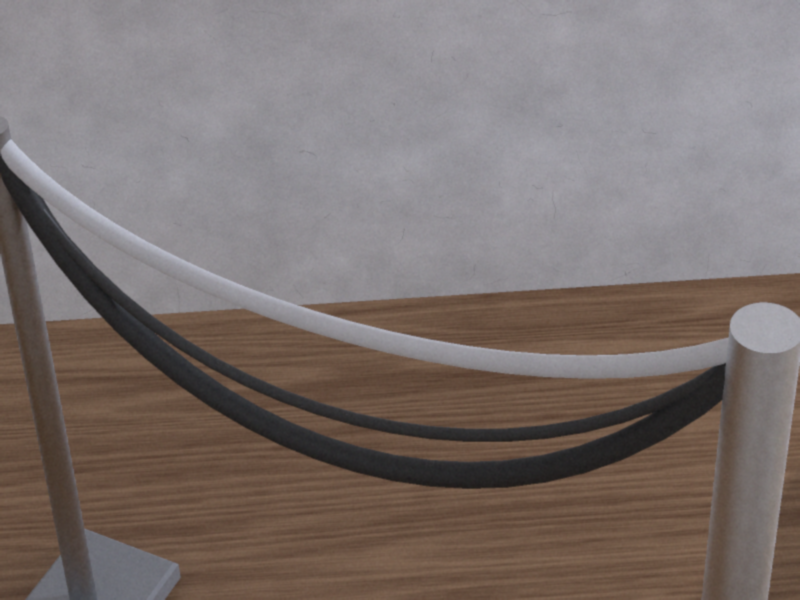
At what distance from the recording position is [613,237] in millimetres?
1543

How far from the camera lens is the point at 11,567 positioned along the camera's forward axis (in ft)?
3.911

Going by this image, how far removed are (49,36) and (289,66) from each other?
0.153m

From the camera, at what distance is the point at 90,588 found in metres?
1.139

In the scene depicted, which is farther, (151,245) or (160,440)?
(160,440)

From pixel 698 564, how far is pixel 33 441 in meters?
0.380

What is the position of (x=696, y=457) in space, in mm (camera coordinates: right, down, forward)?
(165, 88, 1237)

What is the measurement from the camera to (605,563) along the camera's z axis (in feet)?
3.882

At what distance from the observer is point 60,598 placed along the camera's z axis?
1156mm

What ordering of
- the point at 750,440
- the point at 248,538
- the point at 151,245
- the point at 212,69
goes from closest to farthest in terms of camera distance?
the point at 750,440
the point at 151,245
the point at 248,538
the point at 212,69

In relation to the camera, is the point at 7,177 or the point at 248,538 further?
the point at 248,538

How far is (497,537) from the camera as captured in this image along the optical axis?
3.932 ft

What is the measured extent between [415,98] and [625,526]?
372mm

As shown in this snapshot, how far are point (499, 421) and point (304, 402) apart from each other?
1.047 ft

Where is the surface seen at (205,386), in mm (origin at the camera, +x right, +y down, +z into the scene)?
(-86, 38, 982)

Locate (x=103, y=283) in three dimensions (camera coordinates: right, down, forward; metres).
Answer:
(-0.129, -0.007, 0.969)

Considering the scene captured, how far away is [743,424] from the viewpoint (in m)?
0.826

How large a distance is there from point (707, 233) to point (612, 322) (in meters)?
0.251

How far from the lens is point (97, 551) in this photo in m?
1.179

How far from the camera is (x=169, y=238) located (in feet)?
4.977

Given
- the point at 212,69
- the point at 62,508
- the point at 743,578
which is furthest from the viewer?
the point at 212,69

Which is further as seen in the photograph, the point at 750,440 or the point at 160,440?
the point at 160,440

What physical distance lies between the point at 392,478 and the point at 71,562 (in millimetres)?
237
